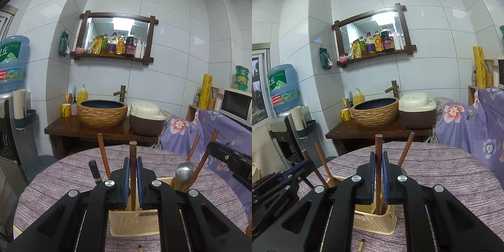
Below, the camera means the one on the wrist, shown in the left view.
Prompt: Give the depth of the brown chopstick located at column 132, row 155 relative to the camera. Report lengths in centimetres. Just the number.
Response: 11.7

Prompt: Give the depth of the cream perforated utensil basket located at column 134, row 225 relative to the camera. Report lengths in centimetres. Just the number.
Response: 15.8

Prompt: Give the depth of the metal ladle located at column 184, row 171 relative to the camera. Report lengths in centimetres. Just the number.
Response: 18.6

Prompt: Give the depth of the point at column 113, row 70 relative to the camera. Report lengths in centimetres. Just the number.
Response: 101.8

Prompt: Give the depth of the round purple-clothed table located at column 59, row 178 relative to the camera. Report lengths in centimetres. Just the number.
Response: 33.5

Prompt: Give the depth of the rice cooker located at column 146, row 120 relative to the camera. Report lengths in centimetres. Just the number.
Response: 68.1

